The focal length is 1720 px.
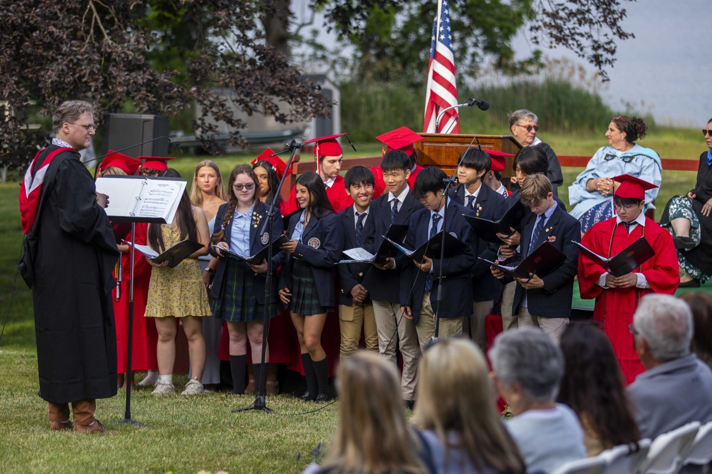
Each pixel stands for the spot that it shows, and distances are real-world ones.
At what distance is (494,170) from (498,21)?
41.8m

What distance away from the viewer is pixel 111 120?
65.0 feet

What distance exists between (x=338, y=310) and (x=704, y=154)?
4.88 m

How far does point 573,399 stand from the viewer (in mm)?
6676

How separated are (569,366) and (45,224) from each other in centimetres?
558

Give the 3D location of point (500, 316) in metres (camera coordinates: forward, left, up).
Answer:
(13.82, -1.16, -0.64)

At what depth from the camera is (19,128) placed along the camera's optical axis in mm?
22484

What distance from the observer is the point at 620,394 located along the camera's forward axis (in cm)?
657

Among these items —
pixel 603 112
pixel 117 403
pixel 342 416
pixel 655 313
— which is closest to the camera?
pixel 342 416

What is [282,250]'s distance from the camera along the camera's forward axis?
14.1 m

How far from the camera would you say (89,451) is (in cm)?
1081

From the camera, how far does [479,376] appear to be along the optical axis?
18.4 ft

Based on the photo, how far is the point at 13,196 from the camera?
5359cm

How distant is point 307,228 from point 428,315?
5.30 feet

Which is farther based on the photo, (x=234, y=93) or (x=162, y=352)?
(x=234, y=93)

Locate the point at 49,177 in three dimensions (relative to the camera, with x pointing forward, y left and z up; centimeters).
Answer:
(1127, 201, 39)

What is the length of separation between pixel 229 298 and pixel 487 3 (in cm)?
4240

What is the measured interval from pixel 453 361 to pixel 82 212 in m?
5.94

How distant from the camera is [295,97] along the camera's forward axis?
22531mm

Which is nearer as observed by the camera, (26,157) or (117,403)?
(117,403)

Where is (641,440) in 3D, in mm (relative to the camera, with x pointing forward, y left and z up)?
(6414, -1063, -760)

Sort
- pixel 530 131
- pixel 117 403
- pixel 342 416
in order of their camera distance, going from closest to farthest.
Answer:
pixel 342 416
pixel 117 403
pixel 530 131

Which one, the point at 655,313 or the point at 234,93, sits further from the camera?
the point at 234,93
